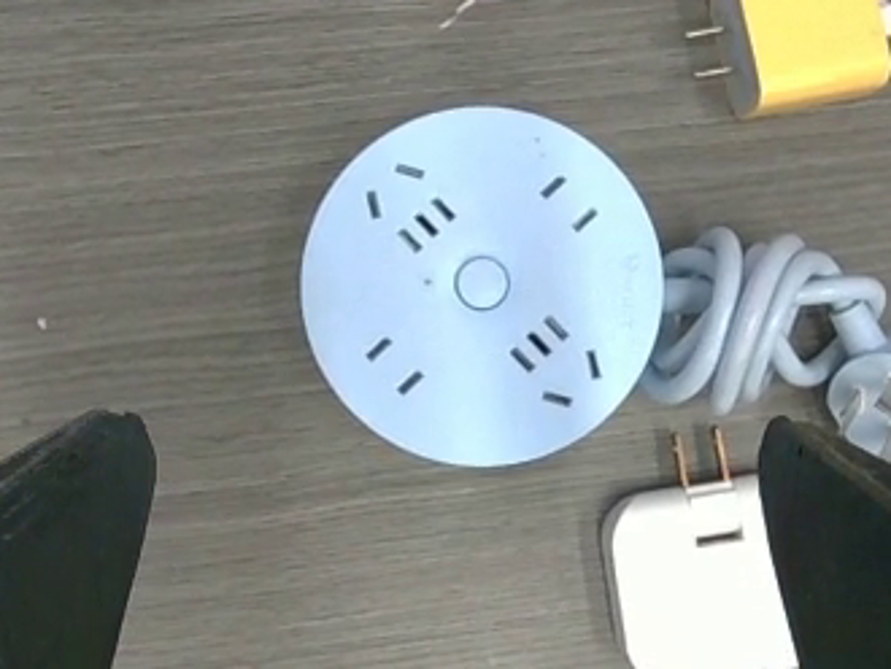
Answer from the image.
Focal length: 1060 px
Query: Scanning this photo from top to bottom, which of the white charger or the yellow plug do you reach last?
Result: The white charger
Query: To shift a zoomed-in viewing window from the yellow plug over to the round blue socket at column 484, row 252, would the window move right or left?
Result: Left
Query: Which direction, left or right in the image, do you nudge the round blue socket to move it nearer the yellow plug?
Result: Right
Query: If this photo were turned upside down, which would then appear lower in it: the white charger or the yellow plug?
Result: The yellow plug
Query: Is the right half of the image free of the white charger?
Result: No
